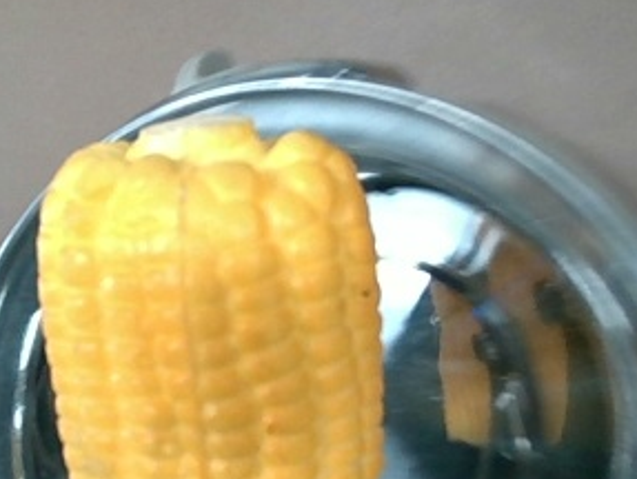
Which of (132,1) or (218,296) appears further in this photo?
(132,1)

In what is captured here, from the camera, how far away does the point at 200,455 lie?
107mm

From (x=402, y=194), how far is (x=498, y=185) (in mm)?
88

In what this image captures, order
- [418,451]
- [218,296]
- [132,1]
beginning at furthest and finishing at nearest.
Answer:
[132,1] → [418,451] → [218,296]

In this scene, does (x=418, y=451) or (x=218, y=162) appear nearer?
(x=218, y=162)

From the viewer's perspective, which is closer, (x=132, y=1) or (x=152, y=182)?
(x=152, y=182)

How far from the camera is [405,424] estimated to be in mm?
354

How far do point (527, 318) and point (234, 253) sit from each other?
0.241 m

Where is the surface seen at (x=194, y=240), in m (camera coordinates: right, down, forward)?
(-0.015, 0.000, 0.101)

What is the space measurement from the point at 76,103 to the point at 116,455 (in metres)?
0.335

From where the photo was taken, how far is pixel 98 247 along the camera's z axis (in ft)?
0.336

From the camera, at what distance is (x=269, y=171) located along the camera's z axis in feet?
0.359

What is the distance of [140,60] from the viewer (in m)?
0.405

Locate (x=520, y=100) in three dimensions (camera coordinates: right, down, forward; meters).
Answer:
(0.081, -0.056, 0.351)

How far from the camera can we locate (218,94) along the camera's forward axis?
266 millimetres

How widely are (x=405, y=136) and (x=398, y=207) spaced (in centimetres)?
8.7

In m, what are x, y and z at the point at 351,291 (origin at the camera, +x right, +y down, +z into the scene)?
(0.004, 0.007, 0.110)

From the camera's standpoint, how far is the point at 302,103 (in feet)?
0.843

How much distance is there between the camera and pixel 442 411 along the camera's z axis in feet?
1.137

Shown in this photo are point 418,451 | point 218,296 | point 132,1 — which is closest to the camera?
point 218,296

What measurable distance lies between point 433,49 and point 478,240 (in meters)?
0.088

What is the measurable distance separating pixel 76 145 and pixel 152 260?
0.336 meters

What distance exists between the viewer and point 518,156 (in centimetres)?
24.0
